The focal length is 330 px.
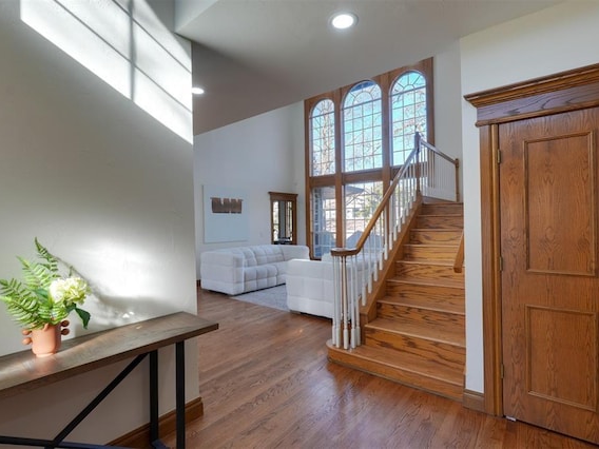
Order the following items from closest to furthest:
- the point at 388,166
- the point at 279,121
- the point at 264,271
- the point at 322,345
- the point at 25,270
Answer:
the point at 25,270
the point at 322,345
the point at 264,271
the point at 388,166
the point at 279,121

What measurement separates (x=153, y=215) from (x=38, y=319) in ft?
2.67

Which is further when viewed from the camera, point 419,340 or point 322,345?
point 322,345

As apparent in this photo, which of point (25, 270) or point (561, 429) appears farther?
point (561, 429)

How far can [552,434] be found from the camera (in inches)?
77.8

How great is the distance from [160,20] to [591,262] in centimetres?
290

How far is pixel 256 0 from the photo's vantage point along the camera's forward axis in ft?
5.92

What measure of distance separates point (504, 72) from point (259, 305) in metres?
4.37

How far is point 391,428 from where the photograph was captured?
2.06 meters

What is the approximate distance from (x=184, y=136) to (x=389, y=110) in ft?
24.1

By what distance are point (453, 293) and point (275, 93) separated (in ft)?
8.42

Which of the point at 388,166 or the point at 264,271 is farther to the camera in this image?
the point at 388,166

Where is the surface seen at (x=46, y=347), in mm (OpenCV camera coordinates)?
(-1064, 518, 1403)

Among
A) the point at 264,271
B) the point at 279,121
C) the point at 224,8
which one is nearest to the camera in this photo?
the point at 224,8

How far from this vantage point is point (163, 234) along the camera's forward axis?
2.08 metres

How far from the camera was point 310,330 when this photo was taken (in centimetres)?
399

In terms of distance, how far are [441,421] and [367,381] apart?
0.66m

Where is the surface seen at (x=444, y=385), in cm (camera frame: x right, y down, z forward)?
(105, 117, 240)

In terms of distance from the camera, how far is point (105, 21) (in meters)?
1.81

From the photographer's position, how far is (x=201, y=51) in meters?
2.38

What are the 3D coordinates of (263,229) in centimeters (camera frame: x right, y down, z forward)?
(-102, 14, 932)

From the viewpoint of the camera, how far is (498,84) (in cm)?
210

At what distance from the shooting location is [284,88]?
3034mm
